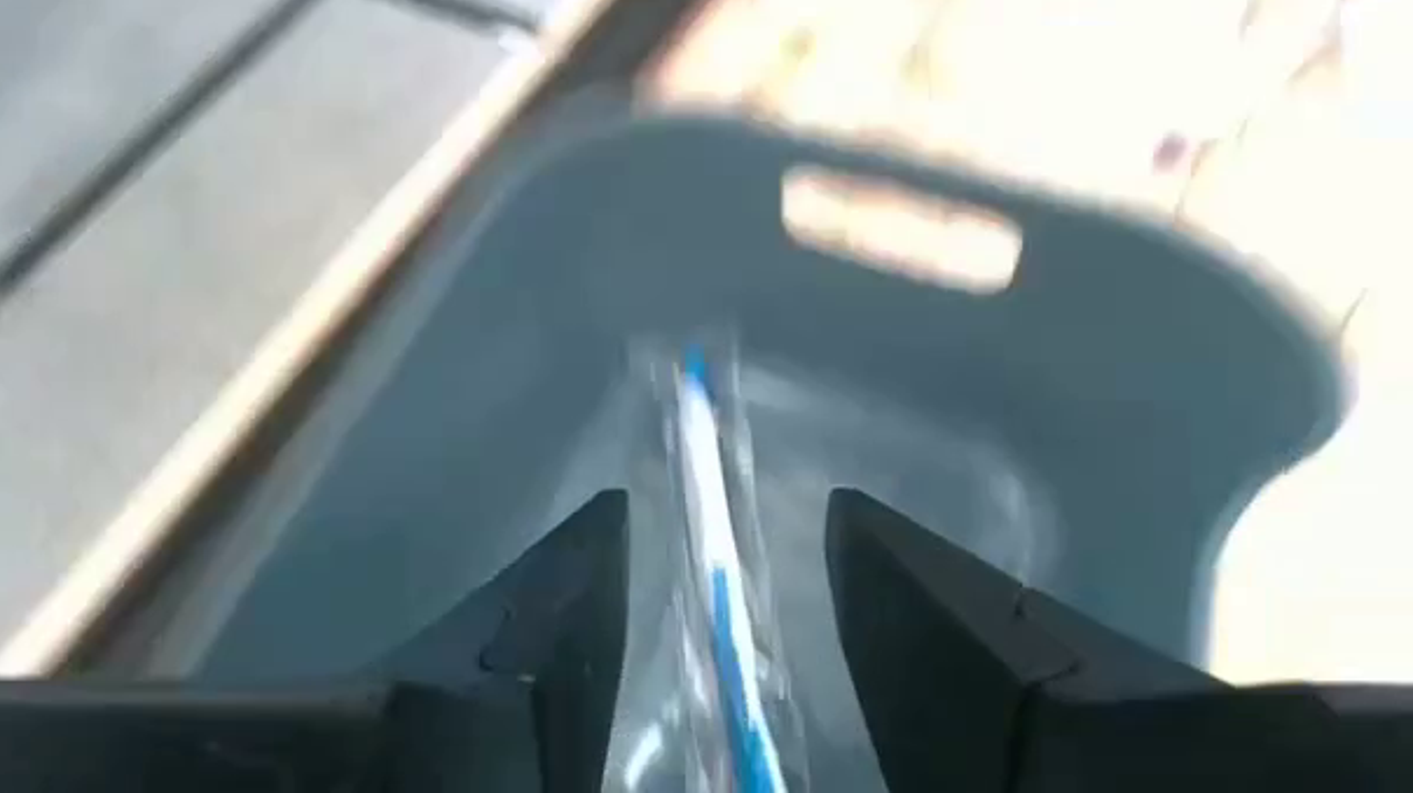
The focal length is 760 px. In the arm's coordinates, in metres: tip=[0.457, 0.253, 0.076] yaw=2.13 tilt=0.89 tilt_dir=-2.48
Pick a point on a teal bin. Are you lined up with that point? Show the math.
Teal bin: pixel (1135, 419)
Where the gripper would land if lowered straight down: (758, 618)
Offset right in the picture ≈ 0.076 m
Offset up in the picture ≈ 0.029 m
Picture right, in the arm's axes = (cos(yaw), sin(yaw)) = (cos(2.13), sin(2.13)) = (-0.531, 0.848)
Picture up, in the arm's axes = (-sin(yaw), cos(yaw)) = (-0.848, -0.531)
Move = offset right * picture right + offset up * picture up = 0.076 * (-0.531, 0.848) + 0.029 * (-0.848, -0.531) = (-0.065, 0.049) m
Target = tip + move = (0.457, 0.253) + (-0.065, 0.049) = (0.392, 0.302) m
Length of the move = sqrt((-0.065)^2 + 0.049^2) = 0.081 m
Lined up (within 0.02 m)? 0.081 >= 0.02, so no
